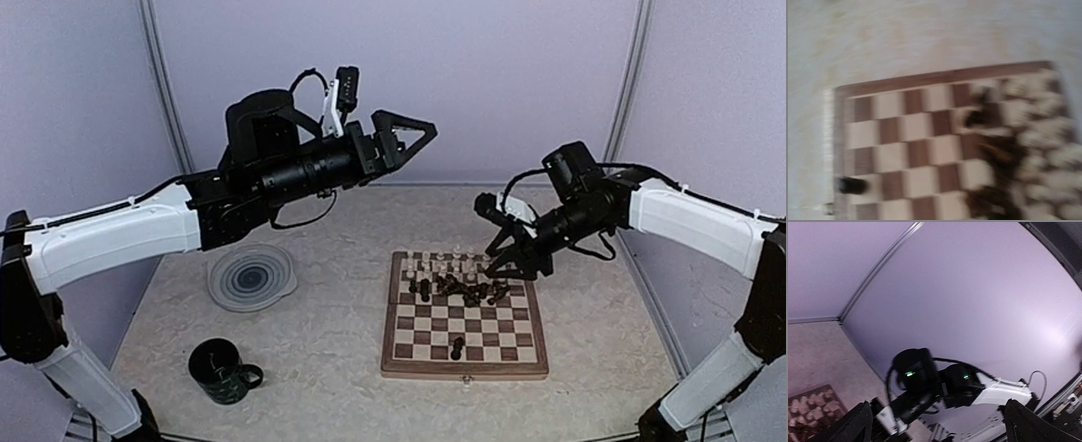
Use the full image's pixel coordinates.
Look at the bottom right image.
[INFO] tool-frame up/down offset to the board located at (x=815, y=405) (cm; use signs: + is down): 23.9
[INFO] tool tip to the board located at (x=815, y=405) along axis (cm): 14.5
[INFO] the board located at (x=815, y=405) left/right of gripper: left
